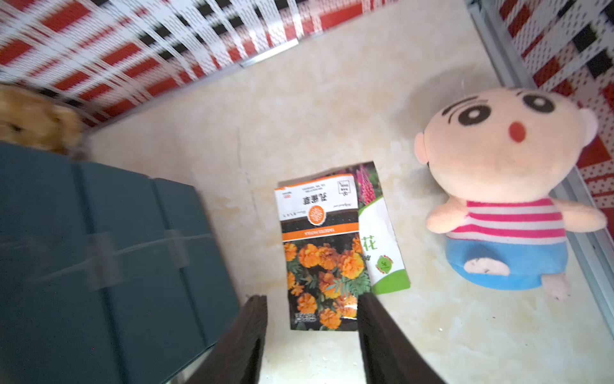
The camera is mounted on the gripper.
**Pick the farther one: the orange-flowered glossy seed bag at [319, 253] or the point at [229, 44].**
the point at [229, 44]

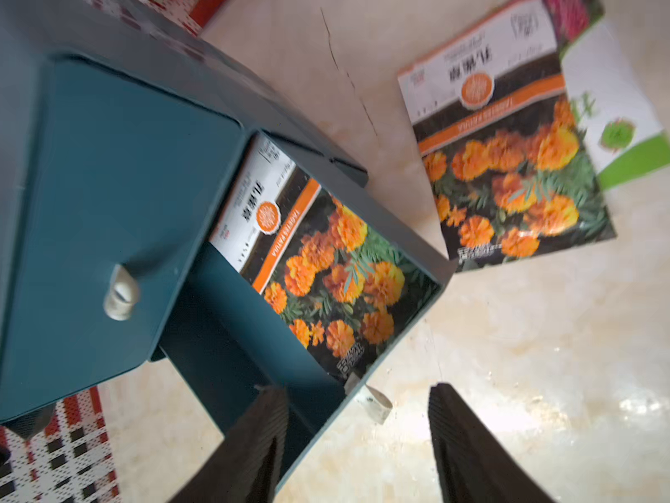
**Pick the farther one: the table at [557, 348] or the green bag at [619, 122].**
the table

